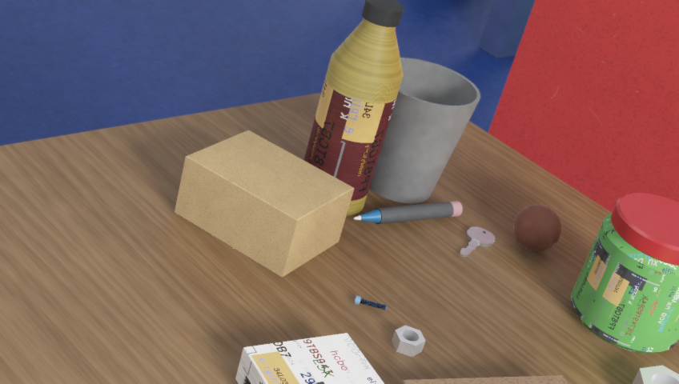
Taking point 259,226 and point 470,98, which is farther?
point 470,98

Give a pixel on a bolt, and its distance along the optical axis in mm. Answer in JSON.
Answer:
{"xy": [369, 303], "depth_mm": 757}

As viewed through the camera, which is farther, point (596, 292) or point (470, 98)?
point (470, 98)

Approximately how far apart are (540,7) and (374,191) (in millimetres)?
467

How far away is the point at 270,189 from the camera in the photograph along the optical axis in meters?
0.767

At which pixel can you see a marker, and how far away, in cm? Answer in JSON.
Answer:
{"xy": [412, 213], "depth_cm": 87.3}

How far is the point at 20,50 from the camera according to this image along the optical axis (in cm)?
257.7

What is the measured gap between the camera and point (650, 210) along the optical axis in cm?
78.8

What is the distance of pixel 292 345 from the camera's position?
65.7cm

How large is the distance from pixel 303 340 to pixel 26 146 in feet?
1.022

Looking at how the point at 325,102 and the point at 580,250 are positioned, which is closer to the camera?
the point at 325,102

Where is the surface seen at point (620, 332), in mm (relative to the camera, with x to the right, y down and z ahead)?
(209, 105, 783)

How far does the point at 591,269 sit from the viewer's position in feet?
2.611

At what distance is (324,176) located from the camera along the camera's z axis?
803 millimetres

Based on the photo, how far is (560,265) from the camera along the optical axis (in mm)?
880

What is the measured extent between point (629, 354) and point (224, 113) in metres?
0.418

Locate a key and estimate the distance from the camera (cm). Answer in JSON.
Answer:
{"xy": [476, 240], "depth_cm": 87.5}

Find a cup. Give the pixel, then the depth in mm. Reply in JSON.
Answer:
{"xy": [423, 130], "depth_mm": 859}

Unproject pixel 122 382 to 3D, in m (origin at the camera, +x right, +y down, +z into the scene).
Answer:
(-0.130, 0.114, 0.630)

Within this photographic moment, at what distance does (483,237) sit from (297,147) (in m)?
0.188

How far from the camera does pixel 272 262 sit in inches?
30.07
